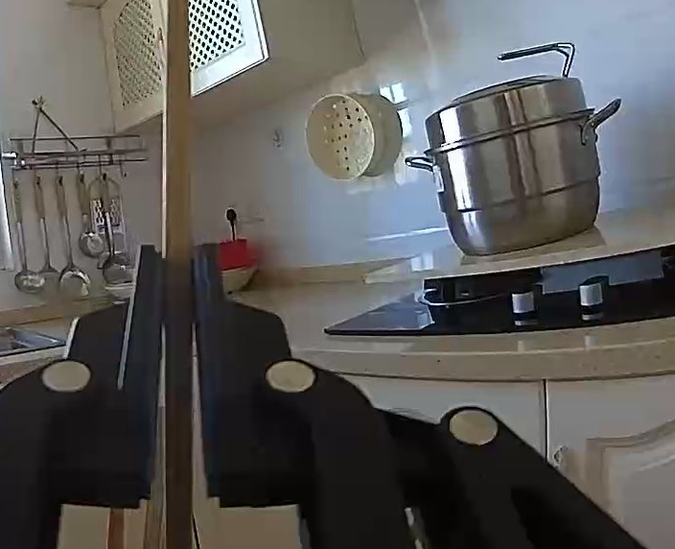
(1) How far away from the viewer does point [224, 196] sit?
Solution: approx. 75.2in
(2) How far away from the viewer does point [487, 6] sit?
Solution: approx. 46.0in
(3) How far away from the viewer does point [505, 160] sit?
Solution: approx. 33.9in
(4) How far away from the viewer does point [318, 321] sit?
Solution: approx. 43.7in
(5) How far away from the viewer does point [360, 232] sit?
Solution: approx. 61.8in
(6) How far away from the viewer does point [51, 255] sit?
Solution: approx. 61.8in
